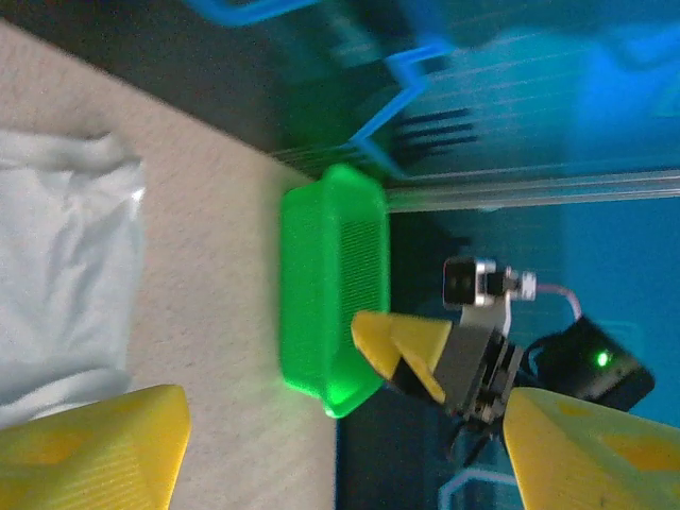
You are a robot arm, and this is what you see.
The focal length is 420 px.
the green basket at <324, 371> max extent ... 36.1cm
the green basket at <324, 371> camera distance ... 57.1cm
